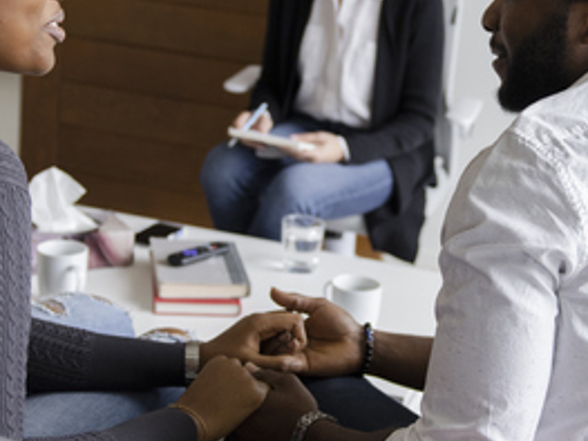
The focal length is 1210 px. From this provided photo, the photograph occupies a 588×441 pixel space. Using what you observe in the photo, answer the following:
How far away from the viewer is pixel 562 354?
45.8 inches

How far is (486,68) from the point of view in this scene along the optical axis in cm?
354

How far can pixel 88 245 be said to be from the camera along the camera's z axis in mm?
2241

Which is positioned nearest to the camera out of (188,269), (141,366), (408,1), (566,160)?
(566,160)

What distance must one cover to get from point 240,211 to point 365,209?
315 millimetres

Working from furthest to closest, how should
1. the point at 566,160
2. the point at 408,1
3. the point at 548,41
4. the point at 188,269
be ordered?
the point at 408,1
the point at 188,269
the point at 548,41
the point at 566,160

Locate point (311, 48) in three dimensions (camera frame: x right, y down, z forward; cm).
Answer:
(5, -44, 309)

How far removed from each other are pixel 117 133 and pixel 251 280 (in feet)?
6.48

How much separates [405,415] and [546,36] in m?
0.61

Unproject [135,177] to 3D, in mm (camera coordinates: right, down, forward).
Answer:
(-522, -143, 4033)

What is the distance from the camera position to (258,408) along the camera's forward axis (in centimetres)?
155

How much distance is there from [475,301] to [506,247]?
0.06 meters

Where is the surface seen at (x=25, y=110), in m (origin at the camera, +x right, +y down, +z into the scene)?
(-0.91, -0.38, 4.16)

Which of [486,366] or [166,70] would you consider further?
[166,70]

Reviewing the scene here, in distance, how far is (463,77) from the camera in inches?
140

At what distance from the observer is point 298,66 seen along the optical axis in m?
3.10

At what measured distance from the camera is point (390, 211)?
2.98 meters

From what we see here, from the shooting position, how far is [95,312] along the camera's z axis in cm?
190

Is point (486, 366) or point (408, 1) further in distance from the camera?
point (408, 1)

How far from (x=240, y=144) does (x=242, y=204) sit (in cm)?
16

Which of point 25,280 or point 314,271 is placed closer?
point 25,280

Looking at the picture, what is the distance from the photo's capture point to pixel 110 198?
4.10 m

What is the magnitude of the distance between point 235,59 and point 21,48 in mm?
2363
